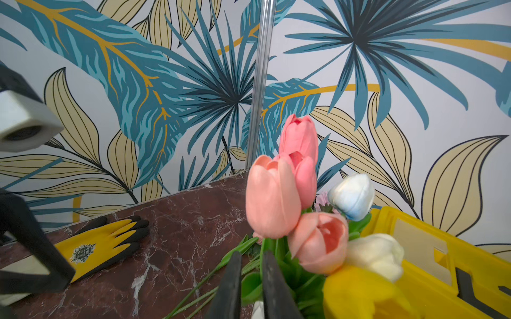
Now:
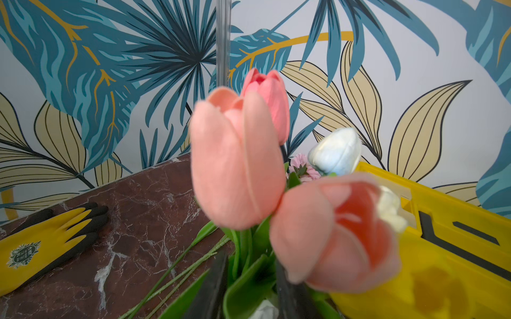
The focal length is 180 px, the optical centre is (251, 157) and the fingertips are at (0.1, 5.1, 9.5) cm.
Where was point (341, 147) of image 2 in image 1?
[357, 191]
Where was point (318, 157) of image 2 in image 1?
[337, 198]
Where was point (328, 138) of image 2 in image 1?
[346, 181]
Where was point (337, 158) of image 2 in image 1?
[354, 200]
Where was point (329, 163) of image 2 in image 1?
[348, 204]
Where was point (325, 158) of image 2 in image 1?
[344, 199]
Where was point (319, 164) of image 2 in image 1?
[339, 204]
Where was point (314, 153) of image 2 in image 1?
[334, 194]
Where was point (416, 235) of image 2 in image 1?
[451, 293]
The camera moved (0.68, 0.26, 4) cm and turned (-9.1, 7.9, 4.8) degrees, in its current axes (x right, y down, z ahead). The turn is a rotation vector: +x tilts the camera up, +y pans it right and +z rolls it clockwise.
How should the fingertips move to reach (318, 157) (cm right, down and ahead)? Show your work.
In image 1: (337, 198)
Lens distortion: small
Without the rotation = (337, 198) rotated by (9.1, -7.9, -4.8) degrees = (309, 162)
Disparity in x = 309 - 318 = -9 px, too small to triangulate
Depth: about 14.1 cm
Right of the camera = (x - centre x) * depth / focal length = (318 - 251) * 14.1 / 180 = 5.2 cm
Down from the camera = (y - centre y) * depth / focal length = (157 - 157) * 14.1 / 180 = 0.0 cm
From the fingertips = (right, down, depth) - fingertips = (5.2, 0.0, 14.1) - (0.1, 5.1, 9.5) = (5.1, -5.1, 4.6) cm
Between the fingers? no
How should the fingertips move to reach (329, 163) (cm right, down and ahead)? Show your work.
In image 1: (348, 204)
Lens distortion: small
Without the rotation = (348, 204) rotated by (9.1, -7.9, -4.8) degrees = (318, 166)
Disparity in x = 318 - 329 = -11 px
Pixels from centre = 318 - 251 = 67 px
Depth = (focal length * move right - pixels from centre * move ahead) / disparity = (180 * 0.68 - 67 * 4) / (-11) = (122.4 - 268) / (-11) = -145.6 / (-11) = 13.2 cm
Right of the camera = (x - centre x) * depth / focal length = (329 - 251) * 13.2 / 180 = 5.7 cm
Down from the camera = (y - centre y) * depth / focal length = (163 - 157) * 13.2 / 180 = 0.4 cm
From the fingertips = (right, down, depth) - fingertips = (5.7, 0.4, 13.2) - (0.1, 5.1, 9.5) = (5.6, -4.7, 3.7) cm
Between the fingers? no
